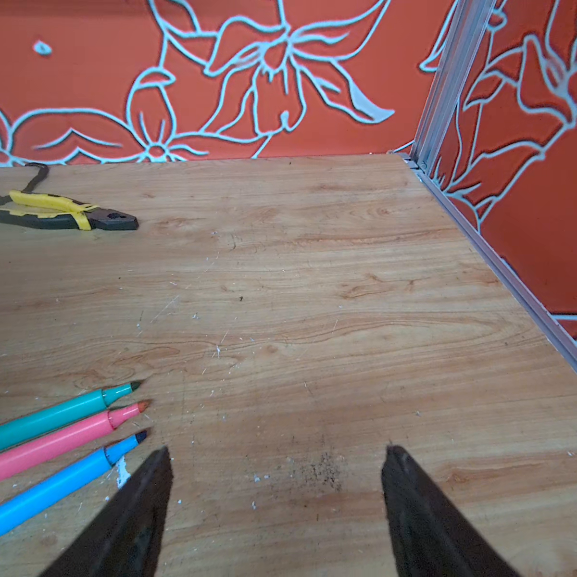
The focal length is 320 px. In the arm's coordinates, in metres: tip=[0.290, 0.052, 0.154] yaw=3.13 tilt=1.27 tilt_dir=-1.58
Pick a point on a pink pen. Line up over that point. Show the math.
Pink pen: at (17, 459)
Going straight down, the gripper lands at: (275, 552)
Gap right in the image ≈ -0.169 m
Gap up in the image ≈ 0.044 m
Image right, in the arm's axes = (cos(yaw), sin(yaw)) = (cos(3.13), sin(3.13)) = (-1.000, 0.012)
Image up, in the arm's axes = (-sin(yaw), cos(yaw)) = (-0.012, -1.000)
Move = gap right × image right + gap up × image up = -0.169 × (-1.000, 0.012) + 0.044 × (-0.012, -1.000) = (0.168, -0.046) m
New position = tip + move = (0.290, 0.052) + (0.168, -0.046) = (0.458, 0.006) m
Length of the move = √(0.168² + (-0.046)²) = 0.174 m
Lined up before moving (within 0.02 m)? 0.174 ≥ 0.02, so no
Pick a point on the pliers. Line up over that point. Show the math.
Pliers: at (75, 215)
Going straight down, the gripper lands at: (275, 552)
Gap right in the image ≈ -0.230 m
Gap up in the image ≈ 0.287 m
Image right, in the arm's axes = (cos(yaw), sin(yaw)) = (cos(3.13), sin(3.13)) = (-1.000, 0.012)
Image up, in the arm's axes = (-sin(yaw), cos(yaw)) = (-0.012, -1.000)
Move = gap right × image right + gap up × image up = -0.230 × (-1.000, 0.012) + 0.287 × (-0.012, -1.000) = (0.227, -0.290) m
New position = tip + move = (0.290, 0.052) + (0.227, -0.290) = (0.517, -0.238) m
Length of the move = √(0.227² + (-0.290)²) = 0.368 m
Lined up before moving (within 0.02 m)? 0.368 ≥ 0.02, so no
